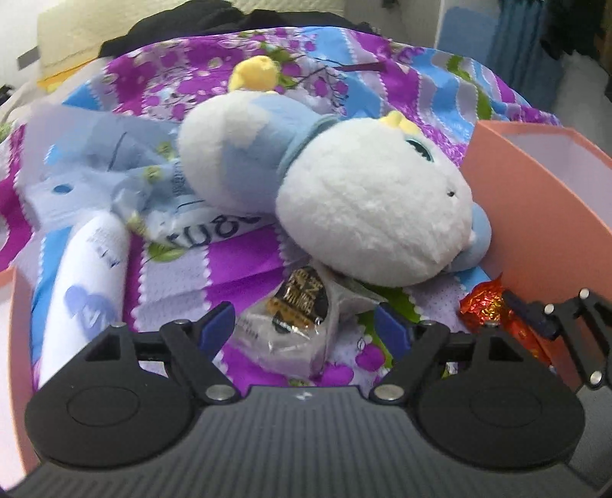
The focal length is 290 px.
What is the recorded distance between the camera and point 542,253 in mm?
165

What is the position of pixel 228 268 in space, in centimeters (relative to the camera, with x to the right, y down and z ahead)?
(-6.1, 2.2, 22.2)

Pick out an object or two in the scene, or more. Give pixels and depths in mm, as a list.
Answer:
- red snack (484, 306): 191 mm
- white bottle (88, 283): 150 mm
- pale plastic bag (114, 168): 216 mm
- pink box (535, 214): 166 mm

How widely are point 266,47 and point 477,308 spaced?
39.2 centimetres

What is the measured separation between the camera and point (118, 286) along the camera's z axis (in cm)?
17.6

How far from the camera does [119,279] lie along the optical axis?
0.181 meters

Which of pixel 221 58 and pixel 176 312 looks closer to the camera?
pixel 176 312

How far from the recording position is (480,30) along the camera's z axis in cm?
103.6

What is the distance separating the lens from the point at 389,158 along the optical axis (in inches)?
5.69

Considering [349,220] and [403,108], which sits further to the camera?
[403,108]

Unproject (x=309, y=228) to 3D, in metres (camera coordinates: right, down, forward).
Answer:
(0.002, -0.006, 0.158)

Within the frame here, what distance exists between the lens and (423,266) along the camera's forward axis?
0.151m

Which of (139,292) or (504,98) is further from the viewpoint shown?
(504,98)

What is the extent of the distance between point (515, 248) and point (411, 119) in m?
0.345

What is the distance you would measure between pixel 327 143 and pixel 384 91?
0.359m

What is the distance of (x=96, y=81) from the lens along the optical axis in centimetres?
25.6

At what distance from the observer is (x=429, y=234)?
14.3 centimetres

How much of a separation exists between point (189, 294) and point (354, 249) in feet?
0.430
